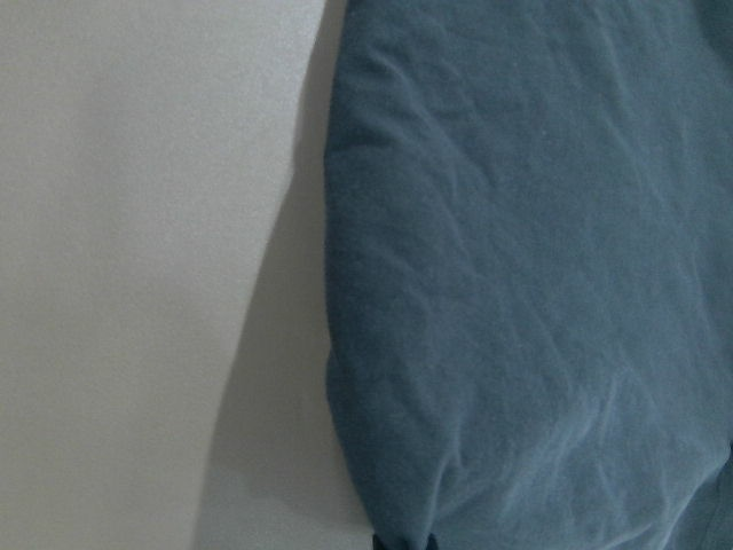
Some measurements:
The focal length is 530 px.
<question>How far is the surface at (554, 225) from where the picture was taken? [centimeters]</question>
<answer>The depth is 21.8 cm.</answer>
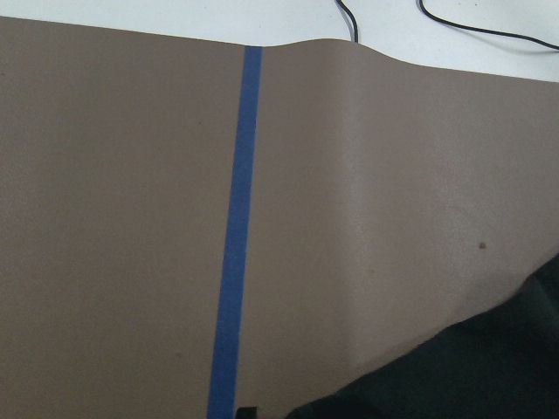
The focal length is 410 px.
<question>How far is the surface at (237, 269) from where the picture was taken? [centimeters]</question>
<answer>The depth is 18.3 cm.</answer>
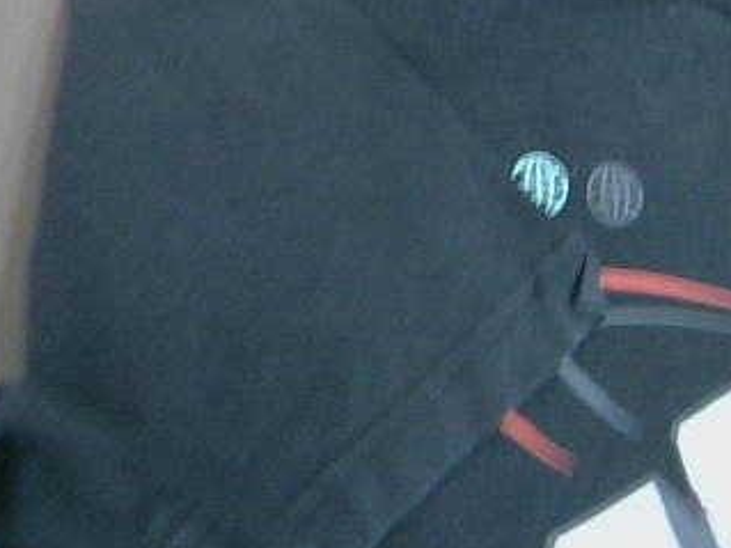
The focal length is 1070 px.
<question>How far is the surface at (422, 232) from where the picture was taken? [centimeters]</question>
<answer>The depth is 30.2 cm.</answer>
